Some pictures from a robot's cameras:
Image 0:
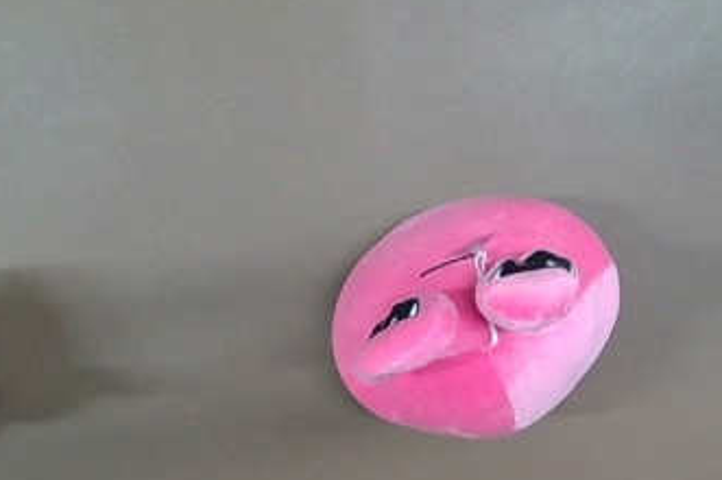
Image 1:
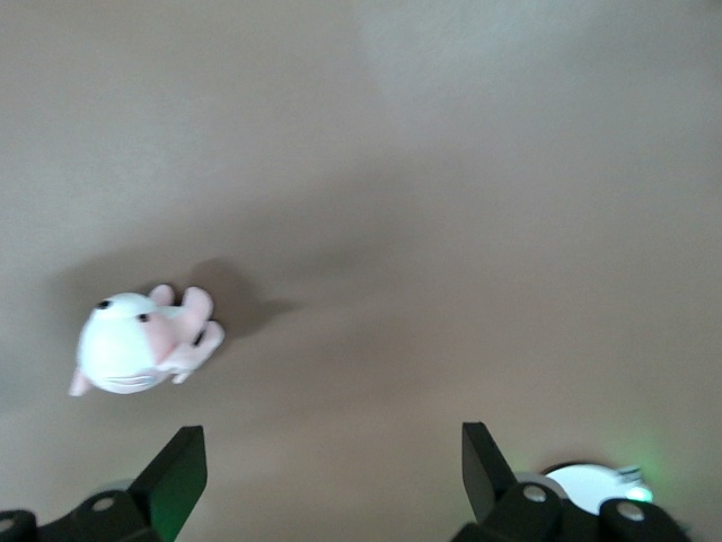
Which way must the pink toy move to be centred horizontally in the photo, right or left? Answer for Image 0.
left
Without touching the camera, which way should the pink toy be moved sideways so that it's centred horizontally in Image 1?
right
